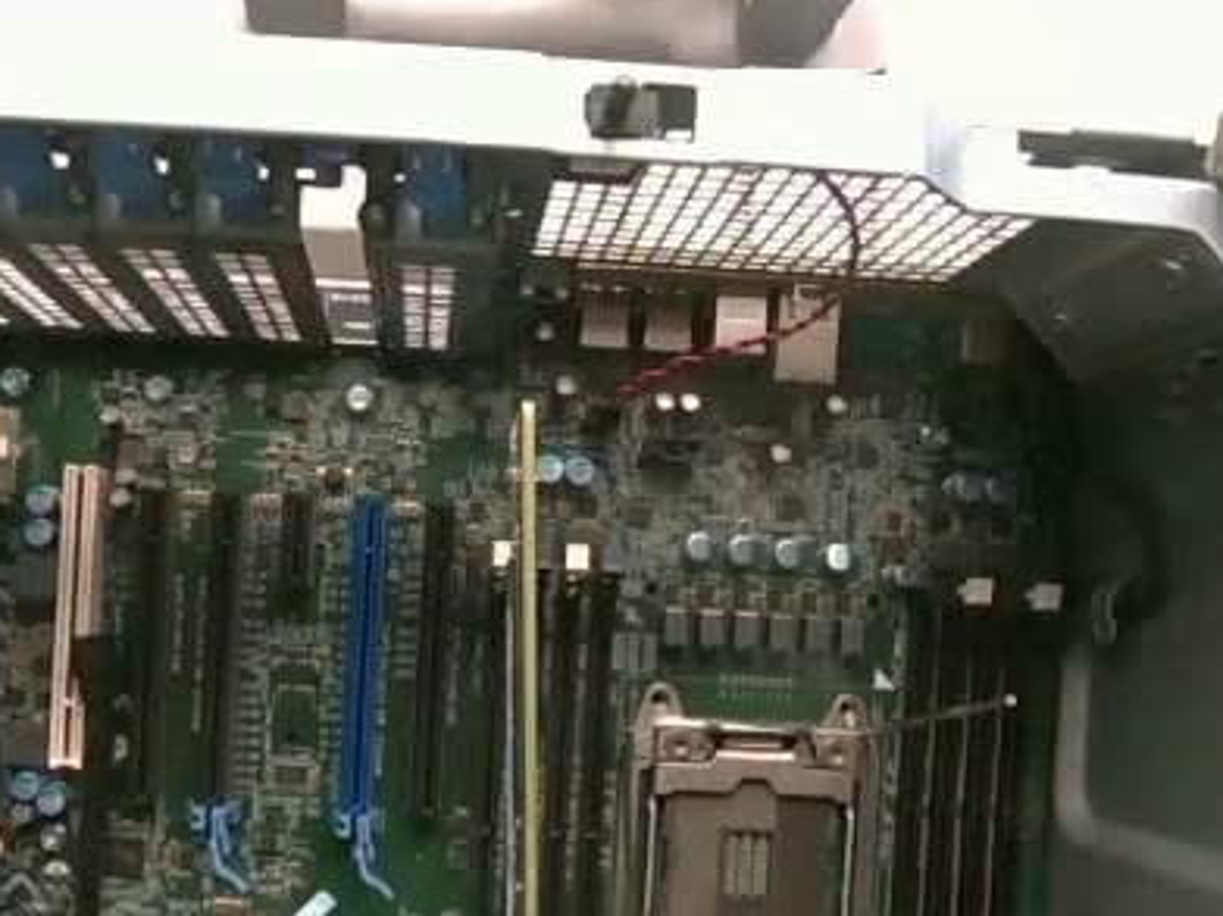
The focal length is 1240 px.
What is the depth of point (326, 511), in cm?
36.1
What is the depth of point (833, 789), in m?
0.360
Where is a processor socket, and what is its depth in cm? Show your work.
Location: (749, 814)
Edges: (632, 857), (870, 865)
Size in the image = √((870 - 632)² + (865 - 857)²) = 238 px
Actual size ≈ 7.1 cm
Distance = focal length × actual size / size in the image = 1240 × 7.1 / 238 = 37.0 cm
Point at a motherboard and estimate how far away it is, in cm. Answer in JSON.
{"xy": [789, 673], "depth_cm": 36.5}
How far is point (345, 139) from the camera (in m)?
0.212
